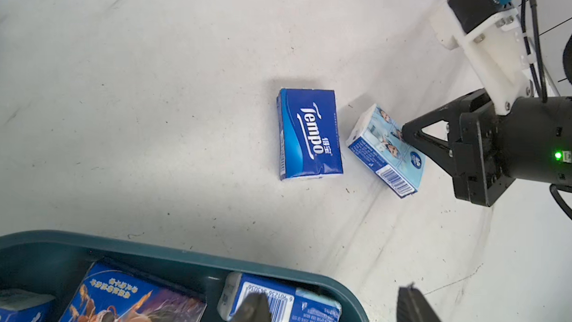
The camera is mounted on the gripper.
**Assuming the fingertips can cover 30 cm in a straight line, is the box at [391, 159] close enough for them to reach? Yes or no?**
yes

**In this photo, is the gripper on the right or the left side of the dark blue Tempo packet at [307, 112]?**
right

